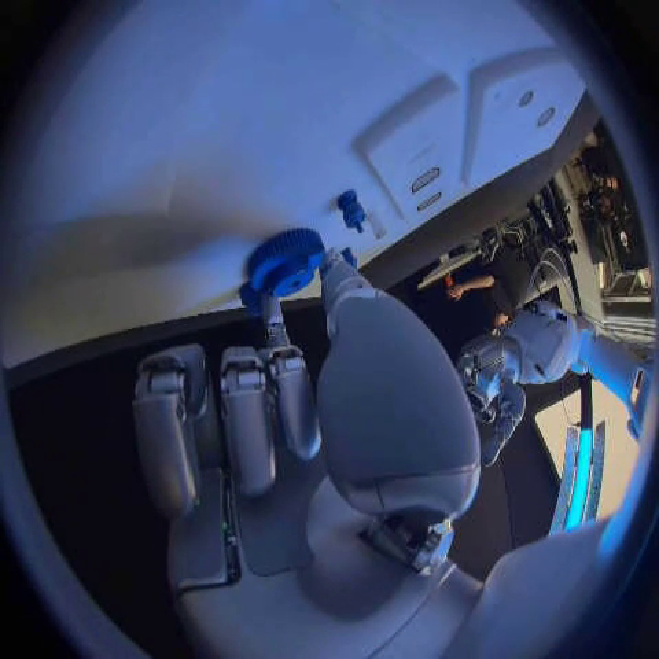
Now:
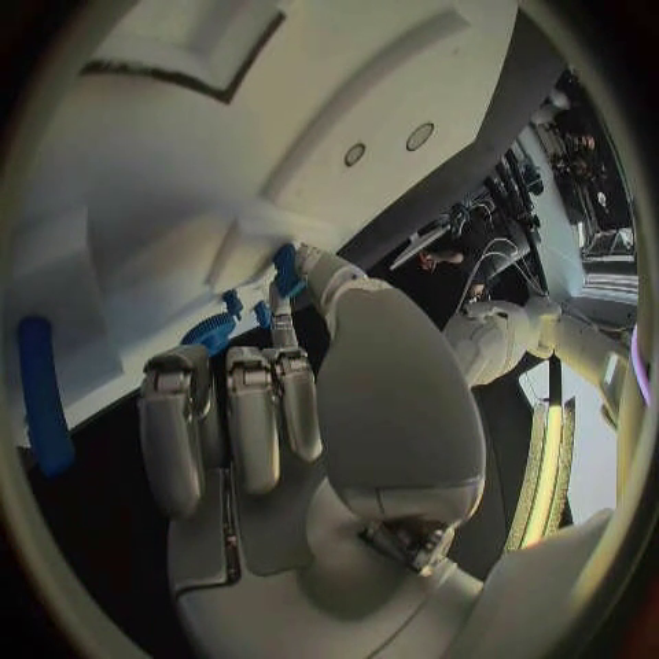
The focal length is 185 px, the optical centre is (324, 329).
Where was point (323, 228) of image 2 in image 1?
[460, 166]
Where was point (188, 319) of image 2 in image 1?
[290, 201]
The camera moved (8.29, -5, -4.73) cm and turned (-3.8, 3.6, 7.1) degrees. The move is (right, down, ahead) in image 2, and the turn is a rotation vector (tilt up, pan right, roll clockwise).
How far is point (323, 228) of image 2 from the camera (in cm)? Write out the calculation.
Match in image 1: (460, 166)
Lens distortion: too large to triangulate
Depth by eye ≈ 14.1 cm
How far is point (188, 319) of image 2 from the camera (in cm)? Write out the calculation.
Match in image 1: (290, 201)
Lens distortion: too large to triangulate
Depth by eye ≈ 13.0 cm
